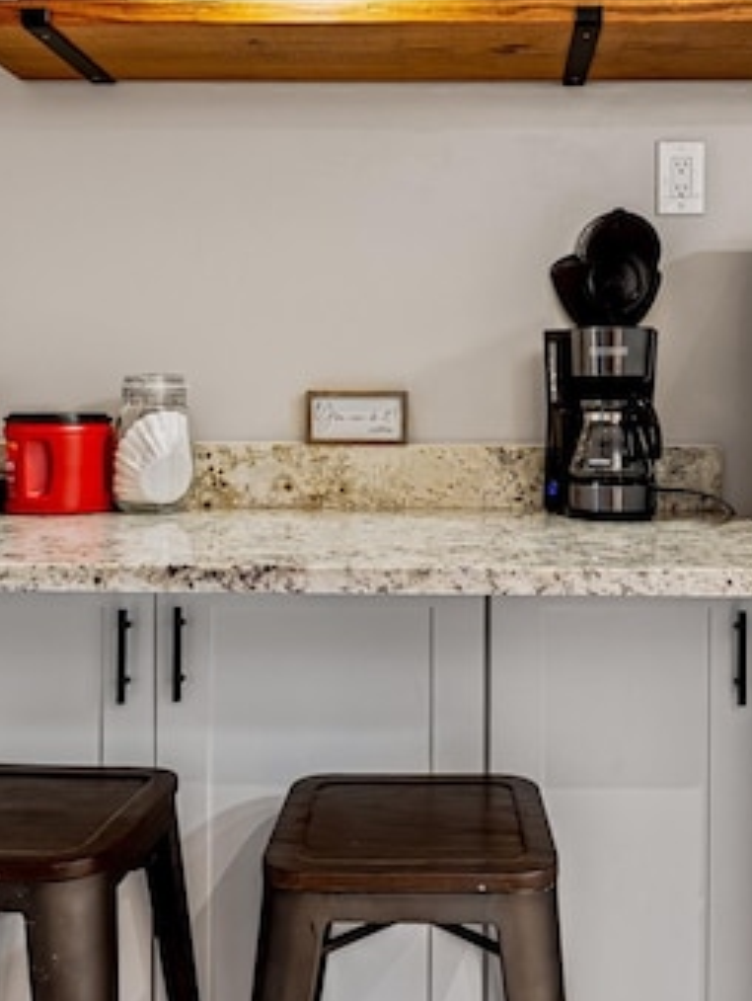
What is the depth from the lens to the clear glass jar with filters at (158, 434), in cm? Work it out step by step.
Edge pixels: (153, 373), (153, 511)
Physical size parallel to the image plane ~ 21.6 cm
Size in pixels = 511 - 373 = 138 px
Focal length ~ 1150 px
Depth = focal length * physical size / size in pixels = 1150 * 21.6 / 138 = 180.0 cm
